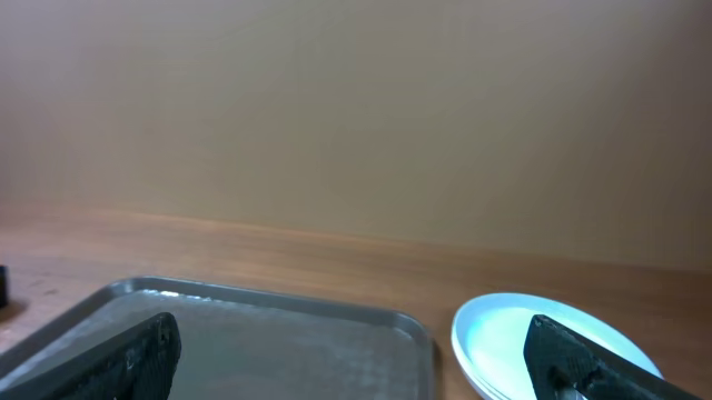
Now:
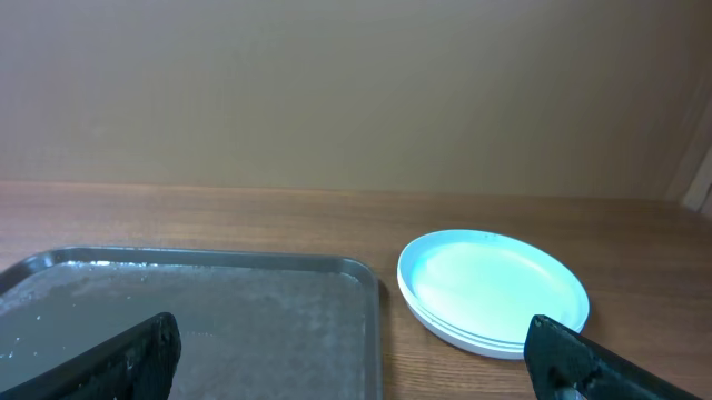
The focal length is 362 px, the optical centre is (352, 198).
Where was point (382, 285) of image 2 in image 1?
[435, 345]
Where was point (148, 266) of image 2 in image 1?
[212, 301]
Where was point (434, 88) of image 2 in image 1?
[495, 147]
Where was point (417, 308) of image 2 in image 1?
[473, 375]
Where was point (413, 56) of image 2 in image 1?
[475, 116]
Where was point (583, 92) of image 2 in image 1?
[657, 158]
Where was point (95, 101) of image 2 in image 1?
[181, 145]
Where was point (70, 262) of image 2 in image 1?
[146, 291]
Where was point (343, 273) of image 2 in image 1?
[396, 328]
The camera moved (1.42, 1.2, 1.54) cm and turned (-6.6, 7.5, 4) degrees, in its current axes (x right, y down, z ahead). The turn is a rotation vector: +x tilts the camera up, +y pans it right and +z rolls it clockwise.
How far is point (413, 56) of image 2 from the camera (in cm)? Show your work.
In image 1: (475, 116)
Lens distortion: small
Without the rotation = (475, 116) rotated by (6.6, -7.5, -4) degrees = (420, 68)
Parallax in y = 68 - 56 = 12 px
Pixels from centre = 68 - 198 = -130 px
Depth = (focal length · move down - pixels from centre · move ahead) / parallax = (362 · 1.2 - (-130) · 1.54) / 12 = (434.4 - (-200.2)) / 12 = 634.6 / 12 = 52.9 cm
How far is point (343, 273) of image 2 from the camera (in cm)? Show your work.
In image 1: (396, 328)
Lens distortion: small
Without the rotation = (396, 328) rotated by (6.6, -7.5, -4) degrees = (355, 280)
Parallax in x = 355 - 343 = 12 px
Pixels from centre = 355 - 352 = 3 px
Depth = (focal length · move right - pixels from centre · move ahead) / parallax = (362 · 1.42 - 3 · 1.54) / 12 = (514.04 - 4.62) / 12 = 509.42 / 12 = 42.5 cm
